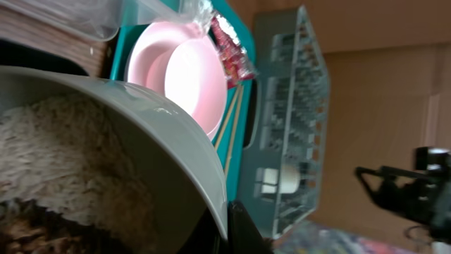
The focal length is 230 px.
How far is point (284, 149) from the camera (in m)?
0.446
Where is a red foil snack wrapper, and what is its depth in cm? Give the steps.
Location: (238, 67)
Opposite edges: (224, 17), (242, 80)
Apparent size = √((242 − 224)² + (80 − 17)²) = 66 px
Real size ≈ 10.7 cm
Depth = focal length × real size / apparent size = 230 × 10.7 / 66 = 37.3 cm
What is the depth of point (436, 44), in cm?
88.9
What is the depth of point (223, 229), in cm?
6.7
